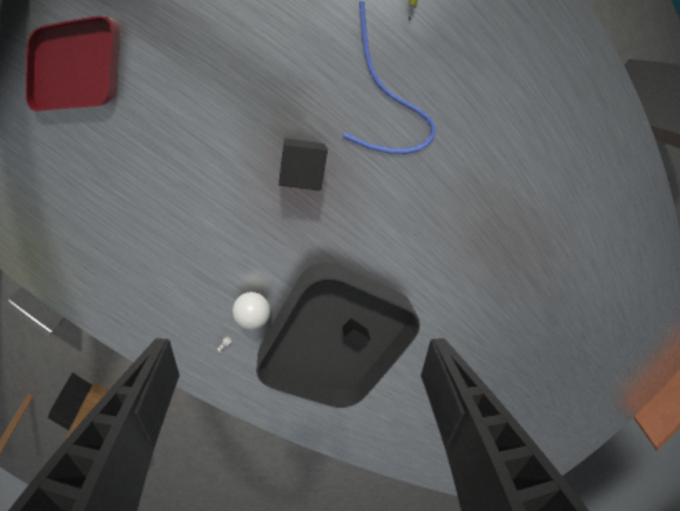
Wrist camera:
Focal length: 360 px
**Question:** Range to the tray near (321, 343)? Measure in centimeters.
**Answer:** Around 44.9 cm.

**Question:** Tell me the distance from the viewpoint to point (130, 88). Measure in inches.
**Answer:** Approximately 11.3 in.

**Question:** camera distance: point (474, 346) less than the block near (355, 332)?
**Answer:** no

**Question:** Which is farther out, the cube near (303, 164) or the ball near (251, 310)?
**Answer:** The ball is more distant.

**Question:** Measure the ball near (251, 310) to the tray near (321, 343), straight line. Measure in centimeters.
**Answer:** 11.9 cm or so.

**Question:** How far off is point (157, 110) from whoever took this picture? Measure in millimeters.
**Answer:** I'd estimate 302 mm.

